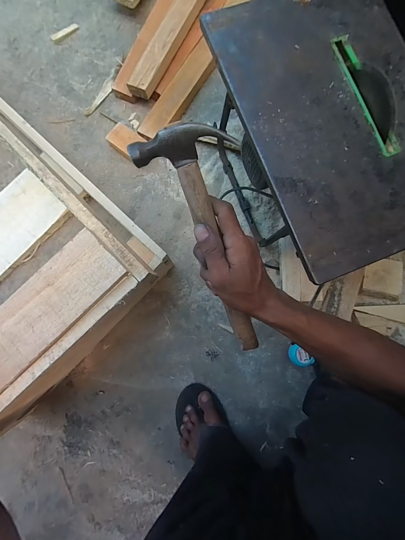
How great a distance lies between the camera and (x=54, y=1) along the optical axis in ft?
2.169

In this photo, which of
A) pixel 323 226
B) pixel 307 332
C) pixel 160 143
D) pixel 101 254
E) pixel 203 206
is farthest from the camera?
pixel 323 226

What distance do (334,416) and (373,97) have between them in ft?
1.597

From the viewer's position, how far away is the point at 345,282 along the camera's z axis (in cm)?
59.1

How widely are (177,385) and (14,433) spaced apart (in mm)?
379

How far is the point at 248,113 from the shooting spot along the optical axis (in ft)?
1.328

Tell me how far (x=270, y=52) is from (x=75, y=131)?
0.498 m

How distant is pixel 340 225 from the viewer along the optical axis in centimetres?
39.6

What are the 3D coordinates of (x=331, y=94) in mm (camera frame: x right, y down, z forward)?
(219, -298, 416)

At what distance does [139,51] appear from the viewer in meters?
0.626

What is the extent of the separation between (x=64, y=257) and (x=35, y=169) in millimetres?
147

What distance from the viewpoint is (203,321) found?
0.603 meters

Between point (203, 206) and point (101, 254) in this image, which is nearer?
point (203, 206)

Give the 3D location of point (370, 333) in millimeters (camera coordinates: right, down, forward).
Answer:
(210, 80, 306)

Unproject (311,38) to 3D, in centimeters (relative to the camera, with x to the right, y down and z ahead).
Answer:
(19.0, -40.1, 42.5)

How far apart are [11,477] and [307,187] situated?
84.6cm

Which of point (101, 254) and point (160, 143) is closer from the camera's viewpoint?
point (160, 143)

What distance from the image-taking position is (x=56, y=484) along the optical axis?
544 millimetres

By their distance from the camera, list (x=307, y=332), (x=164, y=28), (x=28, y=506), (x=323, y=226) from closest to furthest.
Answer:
(x=307, y=332) → (x=323, y=226) → (x=28, y=506) → (x=164, y=28)

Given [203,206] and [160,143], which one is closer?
[160,143]

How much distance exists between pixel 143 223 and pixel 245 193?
0.270m

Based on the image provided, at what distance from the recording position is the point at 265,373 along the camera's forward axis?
595 mm

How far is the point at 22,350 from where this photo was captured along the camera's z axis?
33.4 centimetres
